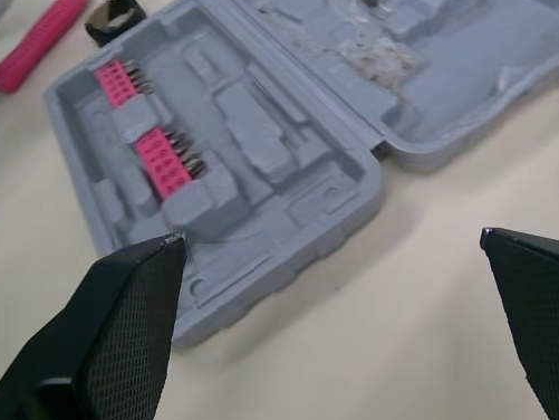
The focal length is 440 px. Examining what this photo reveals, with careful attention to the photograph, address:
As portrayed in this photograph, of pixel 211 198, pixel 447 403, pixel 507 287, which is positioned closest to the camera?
pixel 507 287

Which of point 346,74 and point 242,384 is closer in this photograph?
point 242,384

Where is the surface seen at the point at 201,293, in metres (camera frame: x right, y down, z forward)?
(-0.032, 0.034, 0.180)

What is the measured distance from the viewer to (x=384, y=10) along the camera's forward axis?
0.244m

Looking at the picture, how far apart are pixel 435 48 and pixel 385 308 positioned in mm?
136

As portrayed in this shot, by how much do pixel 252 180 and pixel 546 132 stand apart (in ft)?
0.421

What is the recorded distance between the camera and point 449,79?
0.674ft

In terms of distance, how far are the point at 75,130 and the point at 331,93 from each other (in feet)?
0.504

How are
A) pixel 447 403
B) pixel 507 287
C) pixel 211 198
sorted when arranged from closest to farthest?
1. pixel 507 287
2. pixel 447 403
3. pixel 211 198

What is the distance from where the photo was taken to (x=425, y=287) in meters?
0.162

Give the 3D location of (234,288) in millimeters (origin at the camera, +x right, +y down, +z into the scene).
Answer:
(-17, 31, 171)

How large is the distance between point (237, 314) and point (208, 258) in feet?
0.093

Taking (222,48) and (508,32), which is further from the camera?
(222,48)

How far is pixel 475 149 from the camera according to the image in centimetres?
18.4

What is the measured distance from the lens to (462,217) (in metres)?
0.171

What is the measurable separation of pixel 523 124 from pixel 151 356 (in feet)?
0.576

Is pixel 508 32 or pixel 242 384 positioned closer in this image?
pixel 242 384

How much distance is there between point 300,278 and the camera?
0.588 feet

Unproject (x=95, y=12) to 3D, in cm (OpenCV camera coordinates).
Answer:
(-13.7, -14.7, 32.7)

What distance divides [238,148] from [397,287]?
101mm

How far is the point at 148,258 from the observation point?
0.080 m

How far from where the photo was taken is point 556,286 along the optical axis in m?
0.073

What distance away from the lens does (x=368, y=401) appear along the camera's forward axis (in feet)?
0.491
